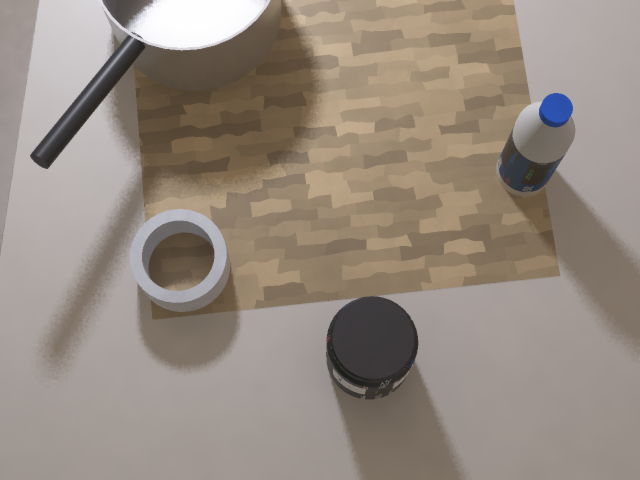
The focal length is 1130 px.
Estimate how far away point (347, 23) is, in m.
1.295
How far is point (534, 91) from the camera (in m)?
1.273
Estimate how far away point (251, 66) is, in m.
1.268
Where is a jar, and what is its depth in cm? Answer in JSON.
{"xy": [371, 347], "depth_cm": 107.5}
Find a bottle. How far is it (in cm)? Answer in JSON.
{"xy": [536, 145], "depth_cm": 110.6}
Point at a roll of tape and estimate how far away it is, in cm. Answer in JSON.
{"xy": [162, 231], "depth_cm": 120.4}
